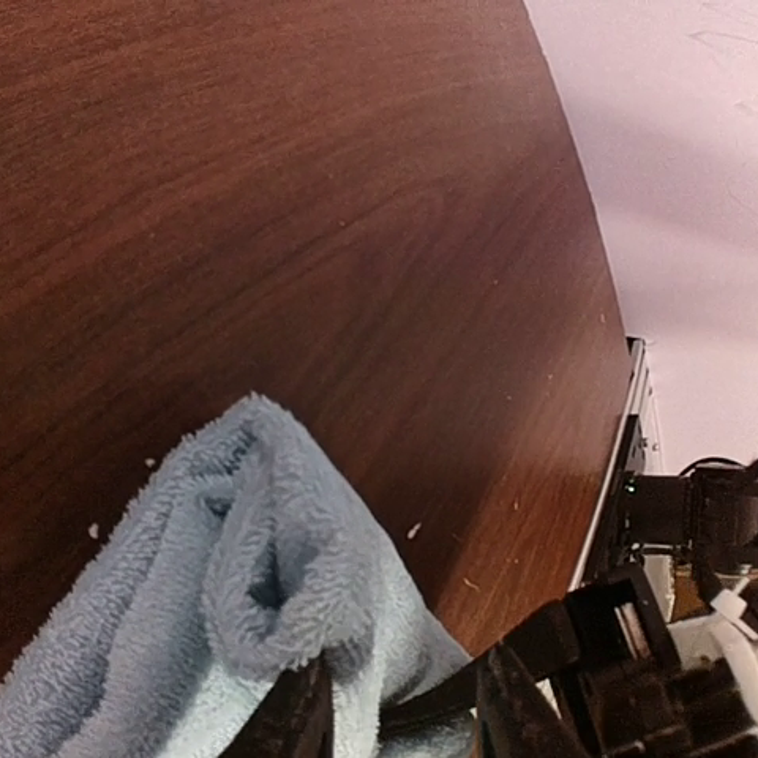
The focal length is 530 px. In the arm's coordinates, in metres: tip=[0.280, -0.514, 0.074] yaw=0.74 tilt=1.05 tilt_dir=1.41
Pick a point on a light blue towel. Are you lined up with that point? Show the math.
Light blue towel: at (248, 564)
Going straight down, the gripper lands at: (365, 659)
Offset right in the image ≈ -0.014 m
Offset up in the image ≈ 0.019 m
Image right, in the arm's axes = (cos(yaw), sin(yaw)) = (cos(0.74), sin(0.74)) = (0.738, 0.674)
Image up, in the arm's axes = (-sin(yaw), cos(yaw)) = (-0.674, 0.738)
Move = offset right · image right + offset up · image up = -0.014 · (0.738, 0.674) + 0.019 · (-0.674, 0.738) = (-0.023, 0.005) m
Goal = tip + move = (0.280, -0.514) + (-0.023, 0.005) = (0.257, -0.509) m
Length of the move = √((-0.023)² + 0.005²) = 0.024 m
Lined up (within 0.02 m)? 0.024 ≥ 0.02, so no
